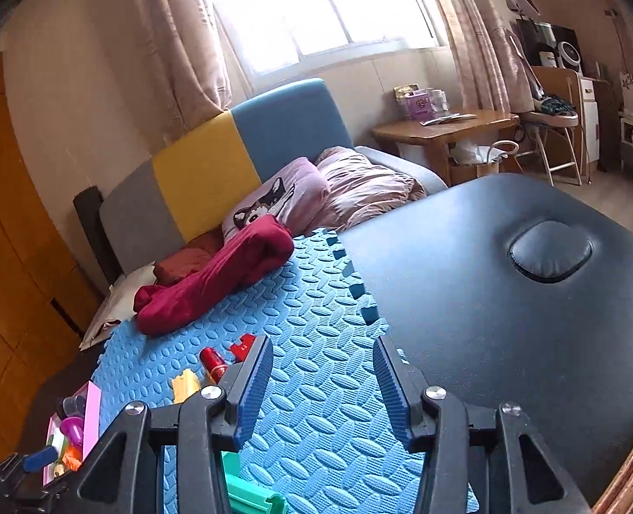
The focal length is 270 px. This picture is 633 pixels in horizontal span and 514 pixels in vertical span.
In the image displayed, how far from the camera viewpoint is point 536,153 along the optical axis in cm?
109.4

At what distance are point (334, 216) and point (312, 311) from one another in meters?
0.305

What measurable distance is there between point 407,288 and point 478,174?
80.1 centimetres

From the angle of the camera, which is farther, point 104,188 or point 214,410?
point 104,188

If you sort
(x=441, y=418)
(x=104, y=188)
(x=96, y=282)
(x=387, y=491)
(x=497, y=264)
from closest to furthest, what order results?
(x=441, y=418) → (x=387, y=491) → (x=497, y=264) → (x=104, y=188) → (x=96, y=282)

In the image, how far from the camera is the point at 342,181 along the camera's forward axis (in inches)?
24.95

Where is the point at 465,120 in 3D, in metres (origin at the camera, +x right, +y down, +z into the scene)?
(0.592, -0.558, 0.849)

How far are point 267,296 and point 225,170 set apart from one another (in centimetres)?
71.1

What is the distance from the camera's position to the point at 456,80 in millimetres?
1116

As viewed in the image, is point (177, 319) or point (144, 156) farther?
point (144, 156)

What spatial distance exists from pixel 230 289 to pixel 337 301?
18.0 centimetres

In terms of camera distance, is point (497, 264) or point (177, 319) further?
point (177, 319)

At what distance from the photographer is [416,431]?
6.5 cm

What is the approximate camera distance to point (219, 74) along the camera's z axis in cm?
84.5

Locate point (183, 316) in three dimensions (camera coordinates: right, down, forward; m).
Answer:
(-0.216, 0.094, 0.388)

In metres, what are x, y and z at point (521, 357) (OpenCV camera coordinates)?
(0.189, 0.090, 0.179)

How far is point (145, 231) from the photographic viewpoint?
3.098ft

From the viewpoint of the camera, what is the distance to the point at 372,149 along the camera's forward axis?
918mm

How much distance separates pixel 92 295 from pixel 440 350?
1.749m

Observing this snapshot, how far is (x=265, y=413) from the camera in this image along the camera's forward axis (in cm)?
22.0

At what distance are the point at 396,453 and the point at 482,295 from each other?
19.6 cm

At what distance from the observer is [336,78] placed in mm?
1098

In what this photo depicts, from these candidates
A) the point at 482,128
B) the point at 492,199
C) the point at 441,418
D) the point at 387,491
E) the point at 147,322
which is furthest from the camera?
the point at 482,128
